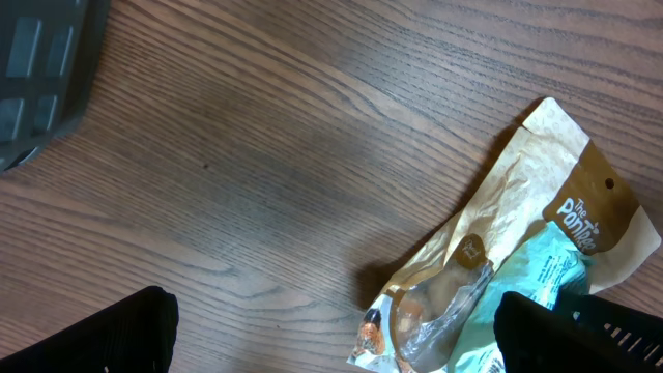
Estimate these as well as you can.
the packet near (553, 181) L-R distance from jaws: right 0.15 meters
the packet near (553, 181) depth along approach from the jaw tips: 0.13 meters
